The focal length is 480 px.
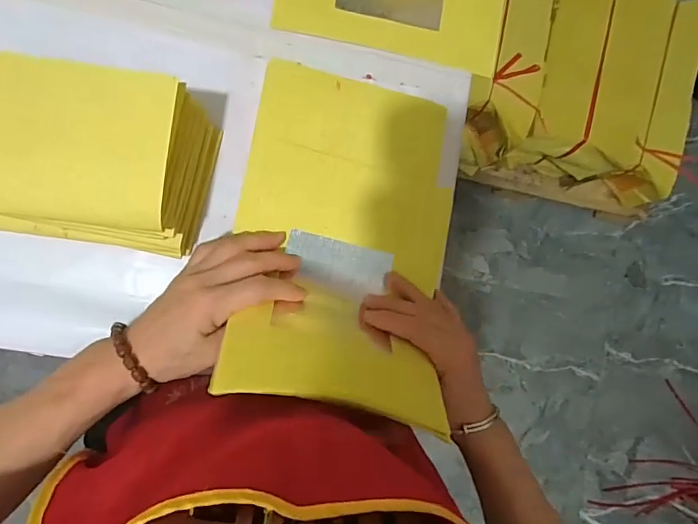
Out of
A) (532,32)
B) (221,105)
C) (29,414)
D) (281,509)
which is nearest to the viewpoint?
(281,509)

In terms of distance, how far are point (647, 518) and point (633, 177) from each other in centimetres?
108.1

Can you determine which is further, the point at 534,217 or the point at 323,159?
the point at 534,217

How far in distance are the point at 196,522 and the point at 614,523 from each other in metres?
1.761

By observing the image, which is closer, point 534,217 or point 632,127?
point 632,127

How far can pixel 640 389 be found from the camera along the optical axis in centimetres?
151.7

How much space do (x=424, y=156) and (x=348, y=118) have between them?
73mm

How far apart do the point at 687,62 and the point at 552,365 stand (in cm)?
88.4

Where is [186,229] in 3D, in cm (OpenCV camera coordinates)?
(-13.6, -2.7, 40.3)

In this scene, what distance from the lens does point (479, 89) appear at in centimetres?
97.4

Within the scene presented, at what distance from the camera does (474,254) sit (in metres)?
1.425

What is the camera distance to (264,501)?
0.197 metres

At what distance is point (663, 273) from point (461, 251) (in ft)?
2.175

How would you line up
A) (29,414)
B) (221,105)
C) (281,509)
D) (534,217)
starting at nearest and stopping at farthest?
(281,509), (29,414), (221,105), (534,217)

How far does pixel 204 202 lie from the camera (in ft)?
1.416

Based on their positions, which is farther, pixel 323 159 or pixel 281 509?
pixel 323 159

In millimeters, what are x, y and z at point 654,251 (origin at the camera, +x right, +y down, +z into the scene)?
(947, -33, 1491)

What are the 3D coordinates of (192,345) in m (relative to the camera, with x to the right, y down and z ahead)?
(-0.105, 0.056, 0.324)

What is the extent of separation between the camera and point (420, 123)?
0.415m

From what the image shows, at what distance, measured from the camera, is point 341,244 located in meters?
0.400

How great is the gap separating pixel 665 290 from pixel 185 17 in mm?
1603

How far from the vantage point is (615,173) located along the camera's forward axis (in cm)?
126.5

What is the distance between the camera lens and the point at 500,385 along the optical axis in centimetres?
155.6
